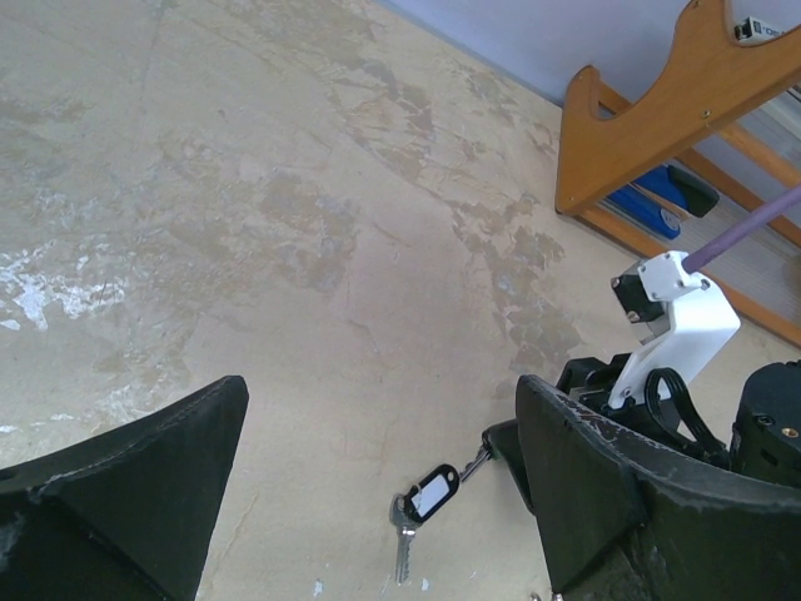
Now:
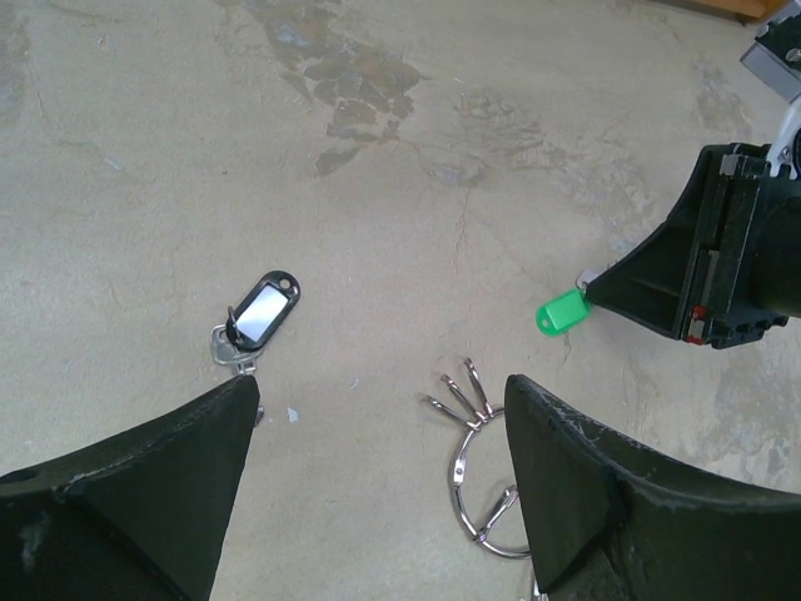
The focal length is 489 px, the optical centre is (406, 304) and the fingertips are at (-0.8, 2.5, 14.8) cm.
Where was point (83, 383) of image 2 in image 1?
[307, 506]
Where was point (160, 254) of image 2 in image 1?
[381, 424]
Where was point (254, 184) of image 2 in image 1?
[453, 391]
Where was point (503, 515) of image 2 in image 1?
out of view
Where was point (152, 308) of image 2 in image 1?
[364, 464]
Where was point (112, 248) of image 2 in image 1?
[355, 409]
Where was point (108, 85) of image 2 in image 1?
[389, 289]
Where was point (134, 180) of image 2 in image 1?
[382, 363]
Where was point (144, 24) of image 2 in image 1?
[422, 252]
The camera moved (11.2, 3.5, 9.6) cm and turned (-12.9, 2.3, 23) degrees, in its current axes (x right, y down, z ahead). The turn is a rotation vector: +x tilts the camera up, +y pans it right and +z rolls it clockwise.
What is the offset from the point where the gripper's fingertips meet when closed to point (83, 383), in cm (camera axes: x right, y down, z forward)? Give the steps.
In image 1: (307, 506)
Lens distortion: small
Corrected for the turn = (307, 506) rotated by (12.9, -2.3, -23) degrees = (355, 414)
Parallax in x = 355 - 83 = 272 px
Pixels from centre = 355 - 406 = -51 px
Depth = (focal length * move right - pixels from centre * move ahead) / parallax = (489 * 11.2 - (-51) * 9.6) / 272 = (5476.8 - (-489.6)) / 272 = 5966.4 / 272 = 21.9 cm
Right of the camera ≈ -14.7 cm
Down from the camera ≈ 3.6 cm
Offset = (right, down, depth) - fingertips = (-14.7, 3.6, 21.9) - (-0.8, 2.5, 14.8) = (-13.9, 1.1, 7.1) cm
Would closing now pinch that exact spot? no
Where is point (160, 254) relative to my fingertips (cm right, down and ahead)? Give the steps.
In image 1: (381, 424)
Lens distortion: small
Corrected for the turn = (381, 424) rotated by (12.9, -2.3, -23) degrees = (389, 319)
Parallax in x = 389 - 160 = 229 px
Pixels from centre = 389 - 406 = -17 px
Depth = (focal length * move right - pixels from centre * move ahead) / parallax = (489 * 11.2 - (-17) * 9.6) / 229 = (5476.8 - (-163.2)) / 229 = 5640 / 229 = 24.6 cm
Right of the camera = (x - centre x) * depth / focal length = (160 - 406) * 24.6 / 489 = -12.4 cm
Down from the camera = (y - centre y) * depth / focal length = (254 - 304) * 24.6 / 489 = -2.5 cm
Offset = (right, down, depth) - fingertips = (-12.4, -2.5, 24.6) - (-0.8, 2.5, 14.8) = (-11.6, -5.0, 9.8) cm
Would closing now pinch that exact spot? no
